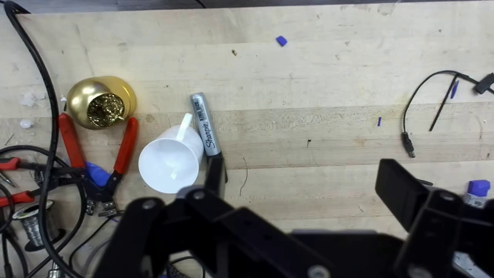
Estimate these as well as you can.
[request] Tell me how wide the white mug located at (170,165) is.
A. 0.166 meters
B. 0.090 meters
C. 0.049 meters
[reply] B
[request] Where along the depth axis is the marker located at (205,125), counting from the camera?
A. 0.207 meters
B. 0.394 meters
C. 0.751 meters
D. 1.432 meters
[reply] B
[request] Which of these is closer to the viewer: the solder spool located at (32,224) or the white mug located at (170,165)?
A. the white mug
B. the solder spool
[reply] A
